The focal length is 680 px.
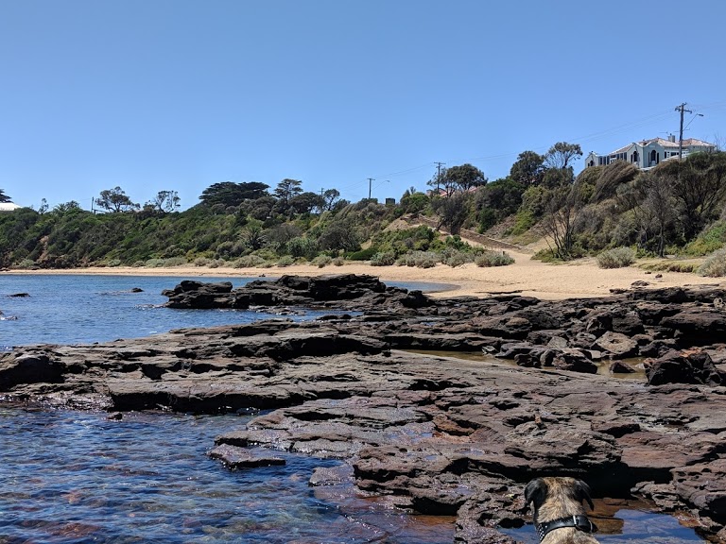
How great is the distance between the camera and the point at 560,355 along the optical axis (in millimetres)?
15052

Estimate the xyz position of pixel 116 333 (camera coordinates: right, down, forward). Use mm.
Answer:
(-8582, 2161, 23217)

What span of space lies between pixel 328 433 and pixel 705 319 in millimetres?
12044

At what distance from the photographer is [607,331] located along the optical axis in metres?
19.0

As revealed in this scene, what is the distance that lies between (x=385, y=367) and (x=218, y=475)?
663 cm

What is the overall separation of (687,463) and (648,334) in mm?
11456

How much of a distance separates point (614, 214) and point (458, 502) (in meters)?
57.3

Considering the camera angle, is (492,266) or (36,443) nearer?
(36,443)

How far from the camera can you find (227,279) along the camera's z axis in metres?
63.1

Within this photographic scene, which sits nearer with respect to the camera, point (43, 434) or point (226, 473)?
point (226, 473)

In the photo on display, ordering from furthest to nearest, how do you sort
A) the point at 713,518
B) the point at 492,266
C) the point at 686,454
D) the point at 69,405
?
1. the point at 492,266
2. the point at 69,405
3. the point at 686,454
4. the point at 713,518

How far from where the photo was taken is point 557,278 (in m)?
41.3

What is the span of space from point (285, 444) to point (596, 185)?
66303mm

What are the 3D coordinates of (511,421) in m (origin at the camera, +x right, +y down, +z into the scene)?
(2.08, 2.10, 9.72)

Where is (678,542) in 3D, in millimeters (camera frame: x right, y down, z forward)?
(2741, 2364, 6143)

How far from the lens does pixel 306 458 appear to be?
346 inches

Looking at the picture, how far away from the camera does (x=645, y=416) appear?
9517 millimetres

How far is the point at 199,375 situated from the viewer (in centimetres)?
1330

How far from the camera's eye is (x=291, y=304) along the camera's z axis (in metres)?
34.8

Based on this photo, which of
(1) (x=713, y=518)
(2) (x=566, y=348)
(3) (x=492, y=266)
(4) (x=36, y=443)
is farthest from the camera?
(3) (x=492, y=266)

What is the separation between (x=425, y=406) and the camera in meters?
11.2

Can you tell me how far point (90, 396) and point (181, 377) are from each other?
69.0 inches

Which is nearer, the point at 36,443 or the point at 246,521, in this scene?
the point at 246,521
